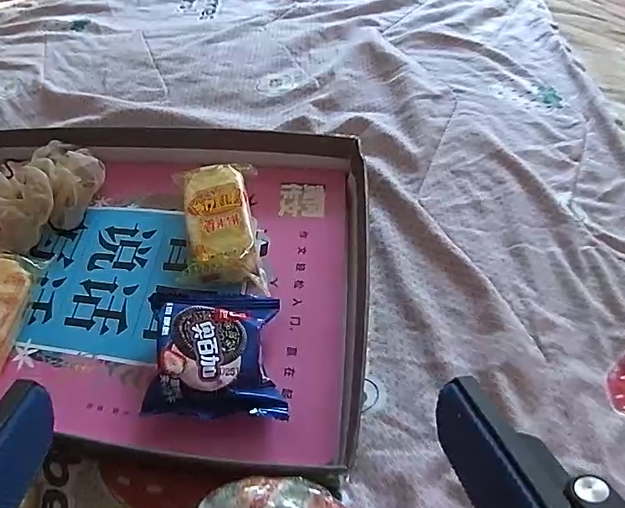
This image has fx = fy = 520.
Out of the spot at (x=122, y=10) and the spot at (x=74, y=65), which is closer in?
Answer: The spot at (x=74, y=65) is closest.
I'm trying to figure out if the spot at (x=535, y=416) or the spot at (x=581, y=485) is closer to the camera. Which?
Answer: The nearer one is the spot at (x=581, y=485).
Work out whether the spot at (x=541, y=33) or the spot at (x=392, y=505) is the more distant one.
Answer: I'd go with the spot at (x=541, y=33).
what depth is the spot at (x=487, y=53) at
Answer: 496 millimeters or so.
how far between the spot at (x=122, y=10) and the spot at (x=535, y=416)
Answer: It comes to 603 millimeters.
